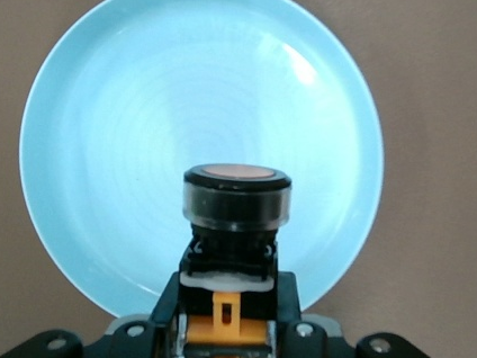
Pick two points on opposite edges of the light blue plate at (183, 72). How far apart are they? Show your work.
Actual size ≈ 18.4 cm
Edge pixels: (21, 151), (380, 136)
Apparent size = √((380 - 21)² + (151 - 136)²) = 359 px
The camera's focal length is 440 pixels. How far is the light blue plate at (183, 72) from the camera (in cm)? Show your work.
Distance = focal length · actual size / apparent size = 440 · 18.4 / 359 = 22.6 cm
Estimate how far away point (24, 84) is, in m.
0.24
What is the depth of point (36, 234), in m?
0.25
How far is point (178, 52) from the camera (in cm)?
23.1
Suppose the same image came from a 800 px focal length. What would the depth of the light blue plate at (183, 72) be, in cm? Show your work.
Distance = focal length · actual size / apparent size = 800 · 18.4 / 359 = 41.0 cm
